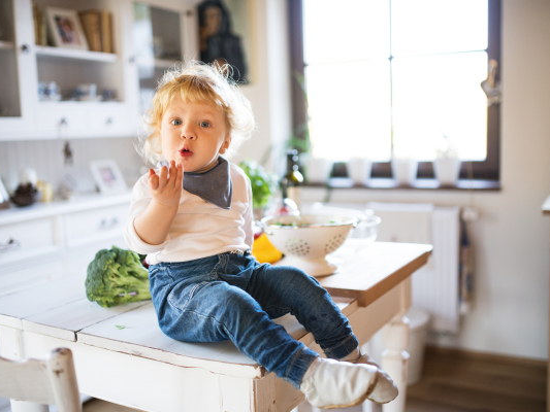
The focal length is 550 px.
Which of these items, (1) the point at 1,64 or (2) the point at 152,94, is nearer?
(1) the point at 1,64

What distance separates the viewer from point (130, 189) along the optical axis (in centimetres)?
297

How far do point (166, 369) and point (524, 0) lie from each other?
2.31m

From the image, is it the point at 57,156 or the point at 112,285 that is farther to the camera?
the point at 57,156

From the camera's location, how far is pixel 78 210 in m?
2.46

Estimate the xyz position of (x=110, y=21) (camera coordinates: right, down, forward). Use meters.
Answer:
(-0.84, -0.94, 2.77)

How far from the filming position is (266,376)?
0.88m

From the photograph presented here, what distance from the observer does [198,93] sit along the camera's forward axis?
104 cm

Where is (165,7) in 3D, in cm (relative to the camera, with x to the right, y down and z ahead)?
(-60, -110, 301)

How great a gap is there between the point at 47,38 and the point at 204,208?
1.97m

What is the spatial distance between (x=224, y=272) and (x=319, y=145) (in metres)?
2.25

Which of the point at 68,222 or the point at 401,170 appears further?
the point at 401,170

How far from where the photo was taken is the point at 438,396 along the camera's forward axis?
93.9 inches

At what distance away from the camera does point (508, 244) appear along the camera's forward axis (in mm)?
2630

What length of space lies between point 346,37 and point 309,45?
0.24 meters

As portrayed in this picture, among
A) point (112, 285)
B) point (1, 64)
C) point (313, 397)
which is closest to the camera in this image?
point (313, 397)

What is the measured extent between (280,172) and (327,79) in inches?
23.5

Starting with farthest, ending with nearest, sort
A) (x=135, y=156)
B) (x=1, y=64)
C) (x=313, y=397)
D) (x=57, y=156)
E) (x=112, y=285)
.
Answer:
(x=135, y=156) > (x=57, y=156) > (x=1, y=64) > (x=112, y=285) > (x=313, y=397)

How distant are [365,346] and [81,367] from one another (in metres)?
1.17

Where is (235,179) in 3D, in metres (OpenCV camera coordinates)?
(-0.08, -0.05, 1.14)

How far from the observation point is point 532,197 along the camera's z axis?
8.35ft

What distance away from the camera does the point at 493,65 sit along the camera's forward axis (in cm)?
260

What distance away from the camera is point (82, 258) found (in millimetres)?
2467
